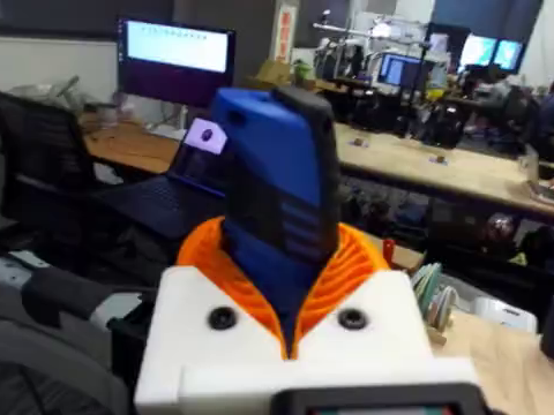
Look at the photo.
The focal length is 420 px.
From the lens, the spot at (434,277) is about 77.7 cm away.
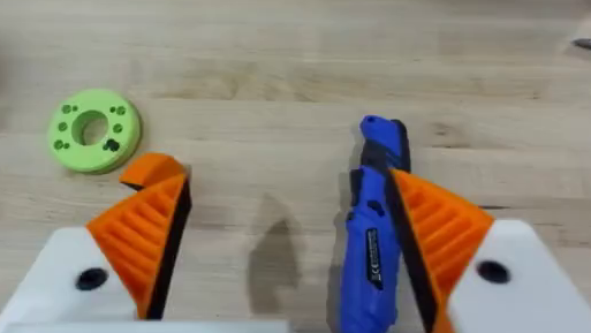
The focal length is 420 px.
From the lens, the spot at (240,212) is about 41.1 cm away.
